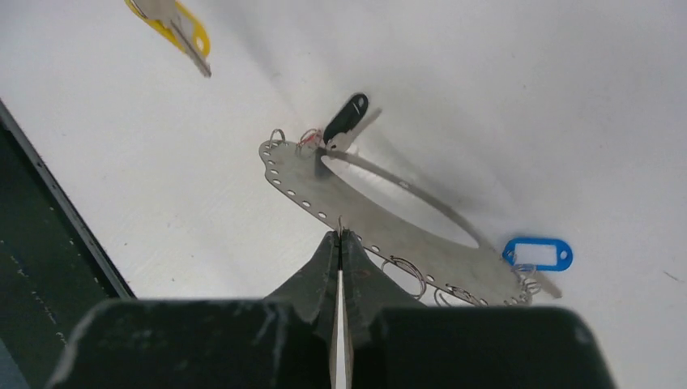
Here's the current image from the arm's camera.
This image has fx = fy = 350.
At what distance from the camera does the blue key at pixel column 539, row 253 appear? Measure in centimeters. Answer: about 24.9 cm
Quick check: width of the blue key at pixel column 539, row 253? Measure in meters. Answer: about 0.023 m
